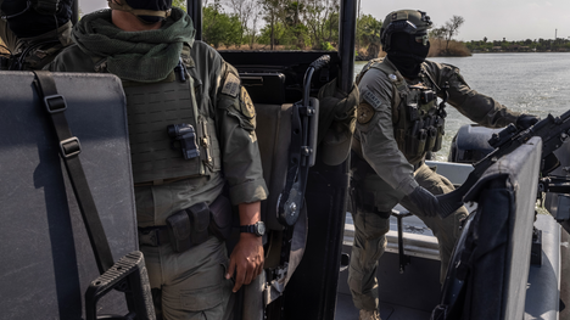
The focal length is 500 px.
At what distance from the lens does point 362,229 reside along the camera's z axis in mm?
2940

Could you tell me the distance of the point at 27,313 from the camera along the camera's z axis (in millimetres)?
878

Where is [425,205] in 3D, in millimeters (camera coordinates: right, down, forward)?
(733, 234, 2551)

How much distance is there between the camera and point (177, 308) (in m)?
1.59

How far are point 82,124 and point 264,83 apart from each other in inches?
39.8

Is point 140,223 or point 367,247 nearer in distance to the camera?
point 140,223

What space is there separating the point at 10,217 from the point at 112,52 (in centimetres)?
79

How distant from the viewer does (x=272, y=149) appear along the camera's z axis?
1849mm

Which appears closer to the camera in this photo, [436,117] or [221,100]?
[221,100]

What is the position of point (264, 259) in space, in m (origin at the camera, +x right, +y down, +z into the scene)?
(-0.07, 0.36, 1.83)

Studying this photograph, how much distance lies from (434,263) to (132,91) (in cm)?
225

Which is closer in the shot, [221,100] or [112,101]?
[112,101]

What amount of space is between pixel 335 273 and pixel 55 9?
147cm

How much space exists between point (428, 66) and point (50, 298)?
2.91m

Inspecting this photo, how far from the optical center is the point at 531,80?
25904 millimetres

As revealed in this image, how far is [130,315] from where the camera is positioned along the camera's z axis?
1052 mm

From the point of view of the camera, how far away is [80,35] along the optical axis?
156cm

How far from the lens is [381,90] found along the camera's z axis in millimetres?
2850

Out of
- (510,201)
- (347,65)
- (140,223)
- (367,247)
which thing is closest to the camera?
(510,201)

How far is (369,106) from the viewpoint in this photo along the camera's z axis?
9.07 feet

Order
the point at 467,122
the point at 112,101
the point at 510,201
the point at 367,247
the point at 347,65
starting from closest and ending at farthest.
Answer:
the point at 510,201 → the point at 112,101 → the point at 347,65 → the point at 367,247 → the point at 467,122

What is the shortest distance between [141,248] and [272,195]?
492 millimetres

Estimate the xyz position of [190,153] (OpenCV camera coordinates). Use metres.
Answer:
(-0.27, -0.02, 1.49)
